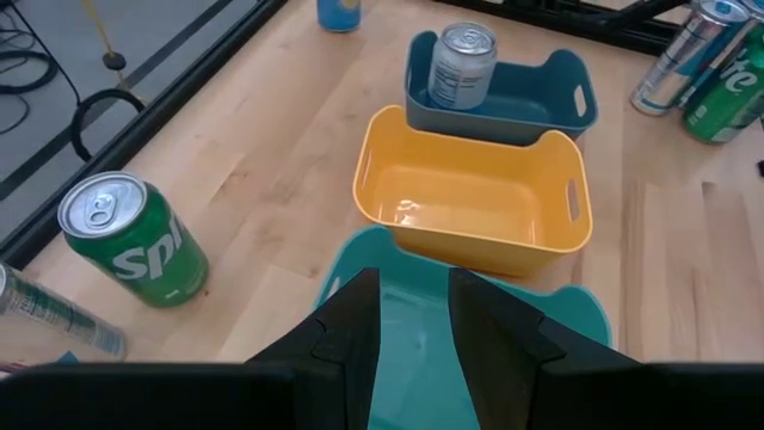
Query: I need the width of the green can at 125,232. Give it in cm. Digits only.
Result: 6.3
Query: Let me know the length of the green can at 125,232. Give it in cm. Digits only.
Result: 12.7
